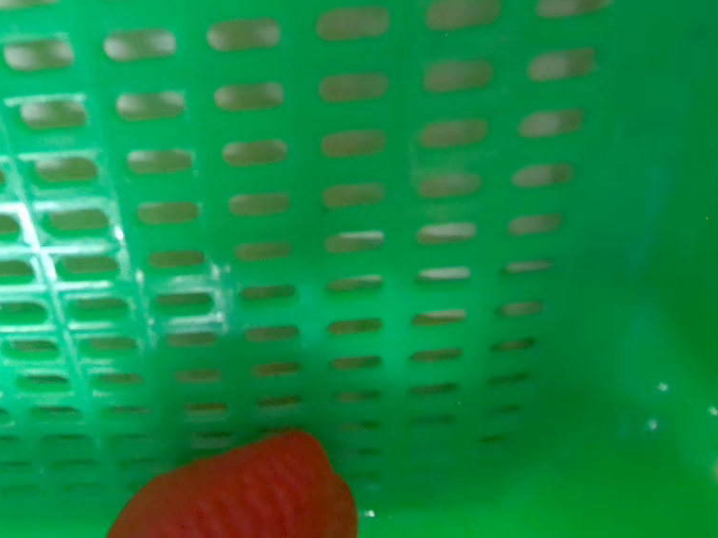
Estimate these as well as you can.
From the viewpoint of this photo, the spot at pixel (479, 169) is 0.083 meters away.
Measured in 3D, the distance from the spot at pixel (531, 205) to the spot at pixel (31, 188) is 0.064 meters.
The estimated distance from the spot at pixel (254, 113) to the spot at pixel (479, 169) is 0.029 meters.
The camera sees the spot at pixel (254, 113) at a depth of 0.075 meters.
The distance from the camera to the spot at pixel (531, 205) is 0.087 meters.
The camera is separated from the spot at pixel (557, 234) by 0.090 meters.
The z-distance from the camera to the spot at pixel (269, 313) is 0.091 meters.
